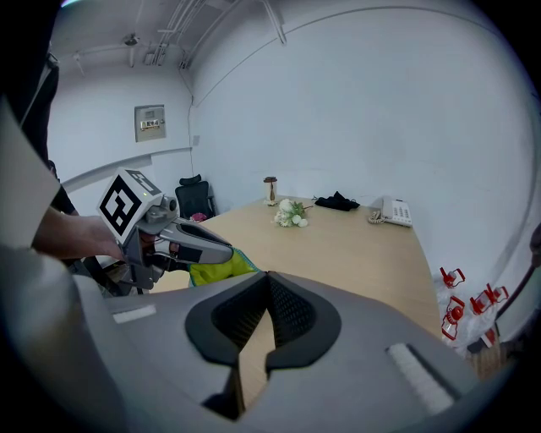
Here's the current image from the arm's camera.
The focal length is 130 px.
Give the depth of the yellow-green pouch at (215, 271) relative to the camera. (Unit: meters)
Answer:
Around 0.178 m.
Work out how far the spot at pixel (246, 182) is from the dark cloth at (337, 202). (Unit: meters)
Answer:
I get 0.905 m.
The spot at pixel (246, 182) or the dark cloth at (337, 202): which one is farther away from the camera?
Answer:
The spot at pixel (246, 182) is deeper.
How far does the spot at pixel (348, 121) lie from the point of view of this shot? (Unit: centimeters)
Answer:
I'd say 58.0 cm.
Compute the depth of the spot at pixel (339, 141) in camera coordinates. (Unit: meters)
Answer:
I'd say 0.659 m.
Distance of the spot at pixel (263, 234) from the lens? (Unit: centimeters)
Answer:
It's about 52.2 cm away.
